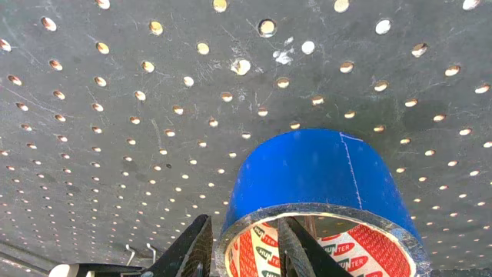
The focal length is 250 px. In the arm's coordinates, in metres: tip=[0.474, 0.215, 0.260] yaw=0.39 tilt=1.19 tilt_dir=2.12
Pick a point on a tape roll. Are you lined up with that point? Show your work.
Tape roll: pixel (315, 173)
Where the gripper would land if lowered straight down: (245, 218)
Offset right in the image ≈ 0.029 m
Offset up in the image ≈ 0.016 m
Image right, in the arm's axes = (cos(yaw), sin(yaw)) = (cos(0.39), sin(0.39)) = (0.925, 0.380)
Image up, in the arm's axes = (-sin(yaw), cos(yaw)) = (-0.380, 0.925)
Move = offset right * image right + offset up * image up = 0.029 * (0.925, 0.380) + 0.016 * (-0.380, 0.925) = (0.021, 0.026) m
New position = tip + move = (0.474, 0.215) + (0.021, 0.026) = (0.495, 0.241) m
Distance to move = sqrt(0.021^2 + 0.026^2) = 0.033 m
Lined up (within 0.02 m)? 0.033 >= 0.02, so no
